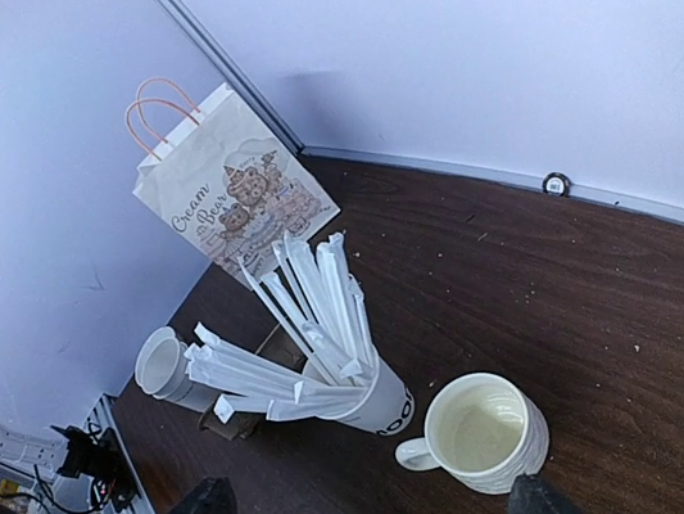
more distant: point (213, 355) or point (64, 77): point (64, 77)
sensor-to-point (202, 443) distance: 23.7 inches
point (42, 406) z distance from camera: 30.3 inches
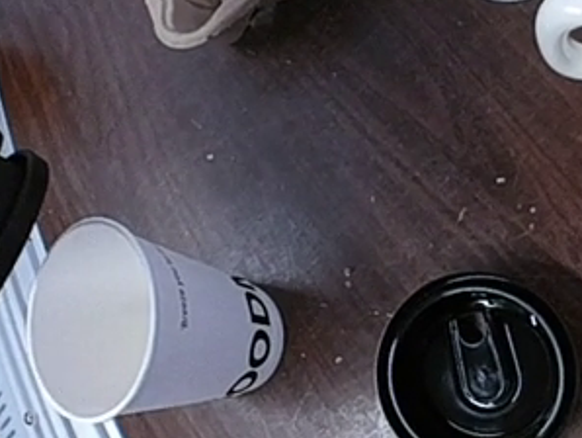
more distant: point (90, 178) or point (227, 249): point (90, 178)
sensor-to-point (20, 65) distance: 22.1 inches
point (184, 200) z distance from camera: 16.1 inches
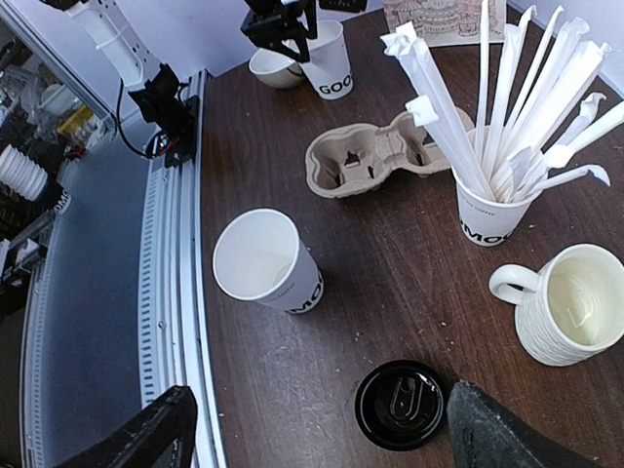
more distant: point (452, 247) or point (83, 205): point (83, 205)
sensor-to-point (254, 294) distance: 11.9 inches
point (244, 369) z distance from camera: 14.1 inches
